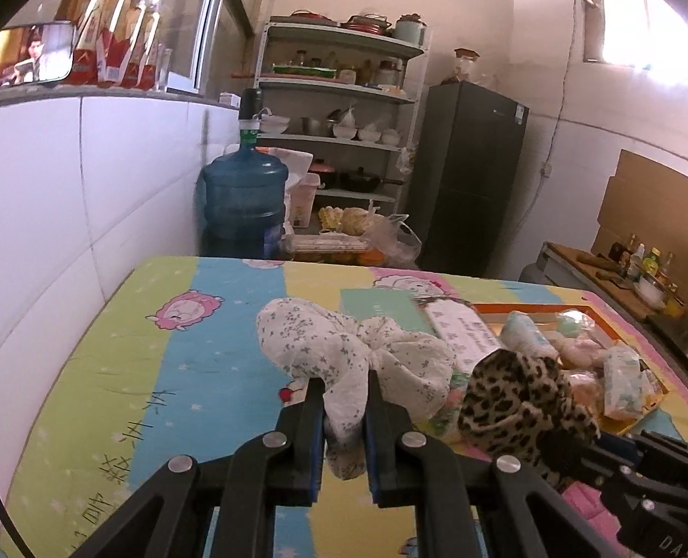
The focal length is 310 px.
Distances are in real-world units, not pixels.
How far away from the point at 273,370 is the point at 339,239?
798 mm

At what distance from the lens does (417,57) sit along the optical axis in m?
1.707

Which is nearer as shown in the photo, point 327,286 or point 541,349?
point 541,349

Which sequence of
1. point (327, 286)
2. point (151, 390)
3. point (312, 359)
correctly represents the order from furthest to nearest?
point (327, 286)
point (151, 390)
point (312, 359)

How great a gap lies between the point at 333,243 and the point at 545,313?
2.350 ft

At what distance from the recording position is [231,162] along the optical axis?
0.817 m

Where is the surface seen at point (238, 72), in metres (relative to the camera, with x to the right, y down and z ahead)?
(-0.633, -1.267, 1.487)

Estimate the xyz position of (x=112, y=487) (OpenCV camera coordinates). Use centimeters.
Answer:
(-16.4, 14.1, 13.0)

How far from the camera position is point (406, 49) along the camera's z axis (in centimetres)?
156.3

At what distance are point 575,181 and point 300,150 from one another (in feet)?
5.959

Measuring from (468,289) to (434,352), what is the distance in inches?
14.95

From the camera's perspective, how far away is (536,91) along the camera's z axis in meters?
1.642

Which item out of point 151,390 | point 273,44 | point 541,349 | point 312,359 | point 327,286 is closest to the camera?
point 312,359

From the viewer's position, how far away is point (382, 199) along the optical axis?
197.9cm

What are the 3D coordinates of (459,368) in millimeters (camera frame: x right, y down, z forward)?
(88, 67, 216)

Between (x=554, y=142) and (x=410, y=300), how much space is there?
2.119 m

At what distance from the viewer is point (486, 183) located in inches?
71.41

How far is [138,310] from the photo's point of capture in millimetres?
305

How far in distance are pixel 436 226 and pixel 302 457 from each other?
2.002m

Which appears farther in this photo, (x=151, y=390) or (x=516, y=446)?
(x=151, y=390)

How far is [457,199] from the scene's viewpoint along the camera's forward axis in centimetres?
185.7

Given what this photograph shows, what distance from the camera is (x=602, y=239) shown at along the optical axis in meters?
1.273

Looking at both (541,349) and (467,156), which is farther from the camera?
(467,156)
